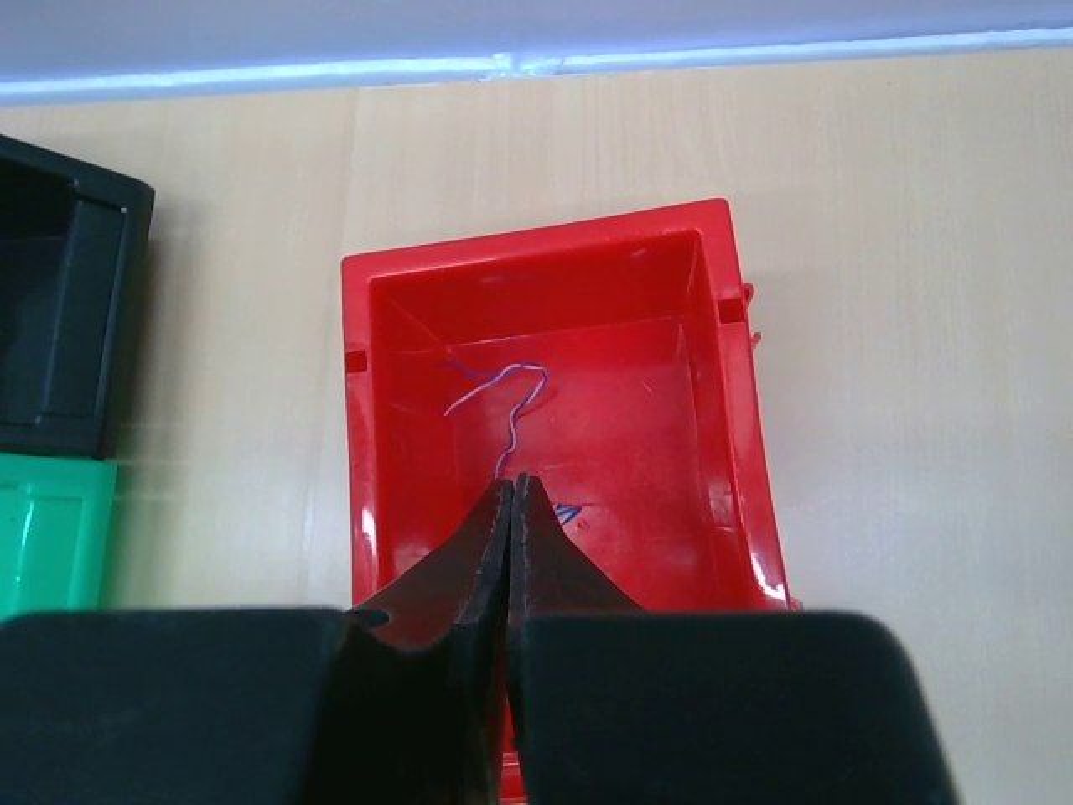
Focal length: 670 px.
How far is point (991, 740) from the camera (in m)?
0.225
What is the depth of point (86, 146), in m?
0.328
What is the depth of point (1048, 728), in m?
0.223
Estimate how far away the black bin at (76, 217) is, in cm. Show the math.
Actual size ≈ 11.9 cm
Edge pixels: (77, 161), (77, 455)
Size in pixels = 455 − 161 = 294 px
Distance from the camera = focal length × actual size ÷ size in pixels = 670 × 11.9 ÷ 294 = 27.1 cm
